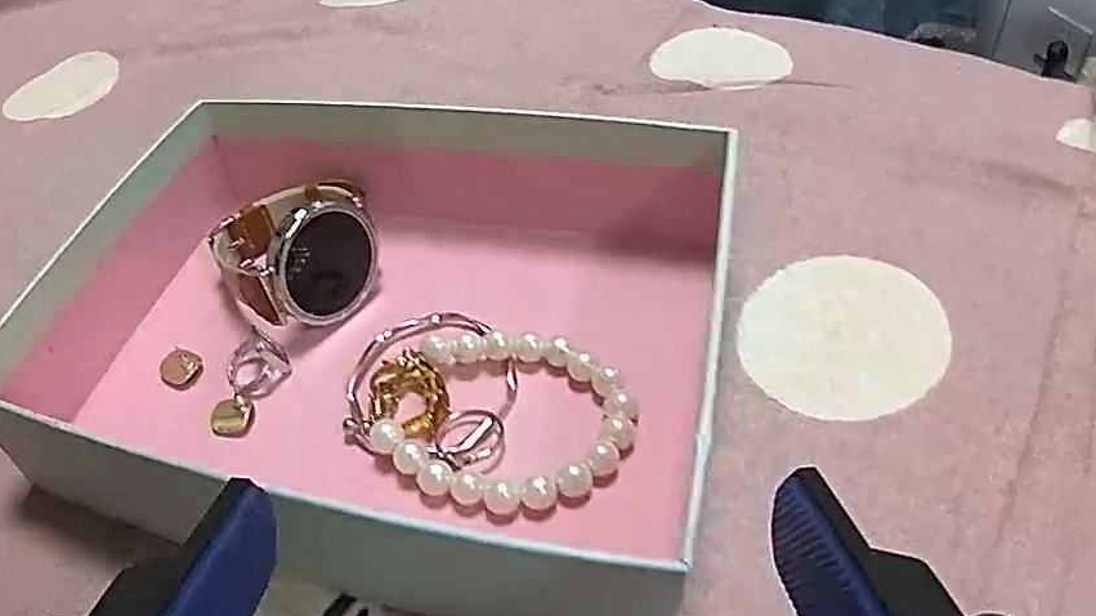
Question: Can I get the width of the tan-strapped watch at (295, 255)? Measure in cm. Tell me briefly.
Answer: The span of the tan-strapped watch at (295, 255) from edge to edge is 5.1 centimeters.

Question: What depth would a depth sensor at the camera report for the pink-lined box at (575, 226)? Measure in cm. Tell me briefly.
Answer: From where the picture was taken, the pink-lined box at (575, 226) is about 27.5 centimeters away.

